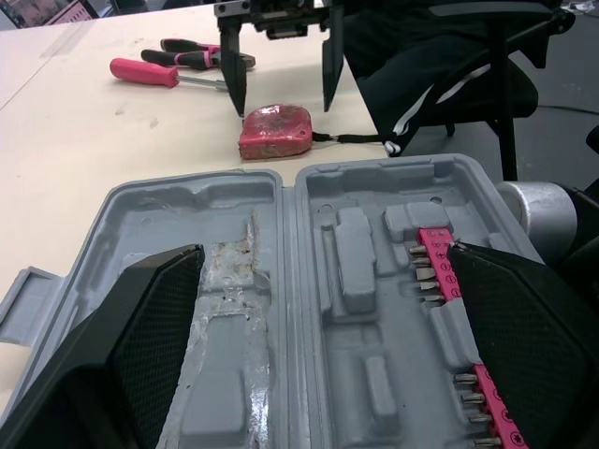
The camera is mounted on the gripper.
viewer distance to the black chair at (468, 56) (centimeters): 81.7
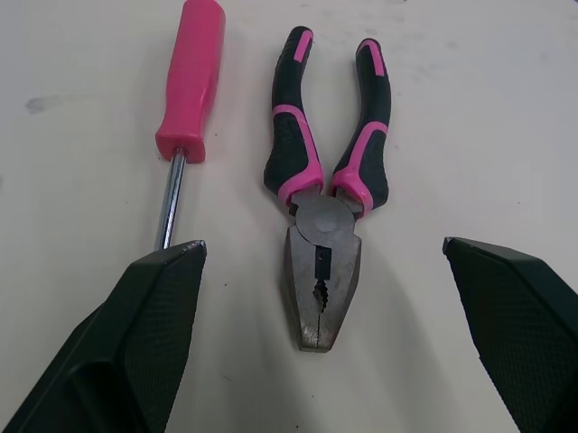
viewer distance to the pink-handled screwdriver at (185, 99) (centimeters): 15.0
